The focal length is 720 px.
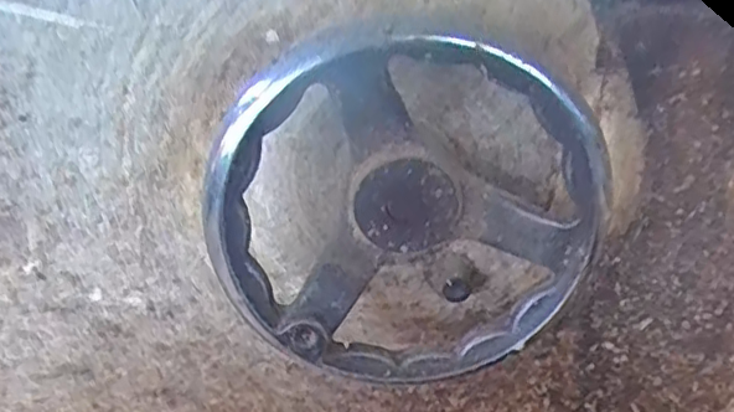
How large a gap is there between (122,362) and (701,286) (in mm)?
301

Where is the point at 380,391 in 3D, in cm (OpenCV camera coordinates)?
(0.7, 10.0, 38.8)

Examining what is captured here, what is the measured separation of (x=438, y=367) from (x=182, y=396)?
152mm

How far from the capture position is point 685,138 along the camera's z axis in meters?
0.329

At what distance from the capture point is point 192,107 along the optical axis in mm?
295

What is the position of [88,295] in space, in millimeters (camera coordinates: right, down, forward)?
(-137, 44, 355)

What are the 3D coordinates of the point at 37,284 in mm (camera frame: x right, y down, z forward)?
(-160, 38, 351)

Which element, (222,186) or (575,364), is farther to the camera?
(575,364)

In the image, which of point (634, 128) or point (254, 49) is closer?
point (254, 49)

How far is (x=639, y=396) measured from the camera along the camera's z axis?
0.392 metres

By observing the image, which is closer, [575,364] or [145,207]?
[145,207]

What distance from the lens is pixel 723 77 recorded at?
0.317 metres

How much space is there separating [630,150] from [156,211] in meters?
0.218

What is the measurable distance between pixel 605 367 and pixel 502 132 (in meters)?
0.150

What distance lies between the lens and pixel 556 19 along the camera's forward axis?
303 millimetres

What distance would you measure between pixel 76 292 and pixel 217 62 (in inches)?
5.75

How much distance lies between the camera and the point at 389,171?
28.9cm

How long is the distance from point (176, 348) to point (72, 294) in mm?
58

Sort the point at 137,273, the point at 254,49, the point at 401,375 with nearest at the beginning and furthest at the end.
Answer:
1. the point at 254,49
2. the point at 401,375
3. the point at 137,273

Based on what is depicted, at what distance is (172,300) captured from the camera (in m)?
0.357

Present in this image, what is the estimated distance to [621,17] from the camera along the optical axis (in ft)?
0.993

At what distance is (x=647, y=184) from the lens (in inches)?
13.31

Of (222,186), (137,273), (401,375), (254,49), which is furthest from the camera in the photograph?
(137,273)
